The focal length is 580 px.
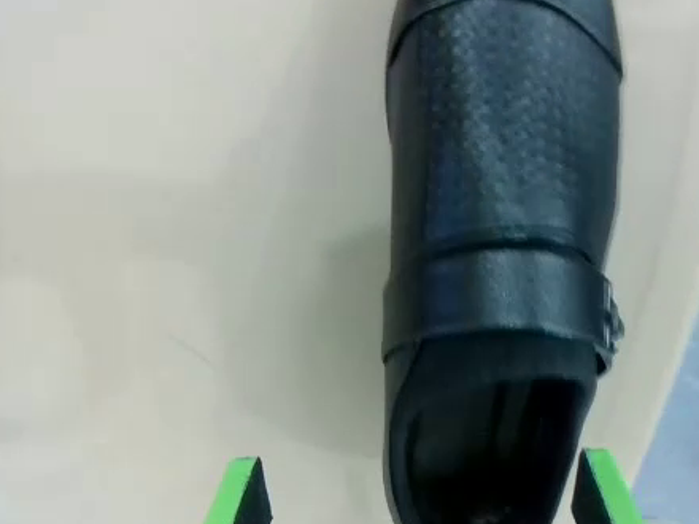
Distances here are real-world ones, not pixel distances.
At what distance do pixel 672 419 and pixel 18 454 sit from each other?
147.6cm

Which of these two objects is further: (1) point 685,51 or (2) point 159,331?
(2) point 159,331

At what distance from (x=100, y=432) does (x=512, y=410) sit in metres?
0.23

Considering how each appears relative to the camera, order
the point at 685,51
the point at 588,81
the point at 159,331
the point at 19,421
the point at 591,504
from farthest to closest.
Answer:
the point at 19,421 → the point at 159,331 → the point at 685,51 → the point at 588,81 → the point at 591,504

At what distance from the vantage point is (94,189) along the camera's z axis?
23.6 centimetres

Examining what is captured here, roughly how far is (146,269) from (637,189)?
0.710 ft

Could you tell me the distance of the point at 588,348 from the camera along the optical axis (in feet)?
0.48

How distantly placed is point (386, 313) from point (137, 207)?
127 mm

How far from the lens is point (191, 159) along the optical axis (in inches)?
9.04

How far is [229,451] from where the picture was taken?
0.933ft

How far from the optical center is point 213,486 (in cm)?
29.5

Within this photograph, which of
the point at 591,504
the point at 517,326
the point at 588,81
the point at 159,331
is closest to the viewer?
the point at 591,504

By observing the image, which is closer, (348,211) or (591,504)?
(591,504)

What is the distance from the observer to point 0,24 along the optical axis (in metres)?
0.21

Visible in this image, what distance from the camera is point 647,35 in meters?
0.20

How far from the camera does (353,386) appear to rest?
265 millimetres

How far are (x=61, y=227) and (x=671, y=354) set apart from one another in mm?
295

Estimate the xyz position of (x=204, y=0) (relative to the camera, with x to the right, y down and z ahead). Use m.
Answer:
(-0.059, -0.102, 0.206)

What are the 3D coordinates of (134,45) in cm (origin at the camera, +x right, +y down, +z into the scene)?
(-8.9, -8.8, 21.3)

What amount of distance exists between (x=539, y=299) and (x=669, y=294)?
135 mm

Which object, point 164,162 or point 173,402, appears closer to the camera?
point 164,162

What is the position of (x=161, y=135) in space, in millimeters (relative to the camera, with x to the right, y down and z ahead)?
(-78, -52, 226)

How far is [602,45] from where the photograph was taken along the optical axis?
168mm
